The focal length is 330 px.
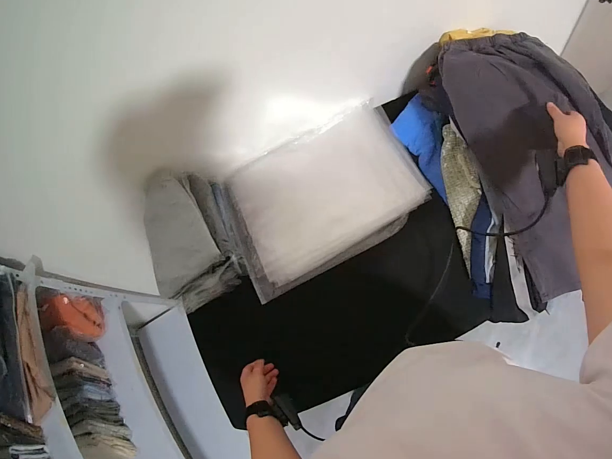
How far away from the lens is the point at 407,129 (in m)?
0.755

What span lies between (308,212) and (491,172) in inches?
16.29

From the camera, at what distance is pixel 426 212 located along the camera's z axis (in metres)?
0.718

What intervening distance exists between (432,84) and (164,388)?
164.3cm

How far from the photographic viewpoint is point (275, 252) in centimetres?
75.9

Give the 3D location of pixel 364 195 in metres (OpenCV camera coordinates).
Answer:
(0.133, -0.077, 0.737)

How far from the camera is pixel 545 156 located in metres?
0.399

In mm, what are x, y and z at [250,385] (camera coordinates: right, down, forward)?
(-120, 290, 570)

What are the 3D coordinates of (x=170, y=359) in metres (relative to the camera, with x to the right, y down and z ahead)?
(-0.653, 0.573, 1.328)

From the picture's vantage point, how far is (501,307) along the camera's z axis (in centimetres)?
61.0

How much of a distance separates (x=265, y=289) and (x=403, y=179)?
1.336ft

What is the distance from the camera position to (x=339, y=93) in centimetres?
78.3

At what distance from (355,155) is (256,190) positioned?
0.867 feet

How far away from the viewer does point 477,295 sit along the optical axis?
62.4 centimetres

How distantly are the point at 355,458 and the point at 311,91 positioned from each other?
0.764 m

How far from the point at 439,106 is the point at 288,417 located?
75.9 centimetres

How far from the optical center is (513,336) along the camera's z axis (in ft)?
3.909

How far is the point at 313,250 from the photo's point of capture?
734mm
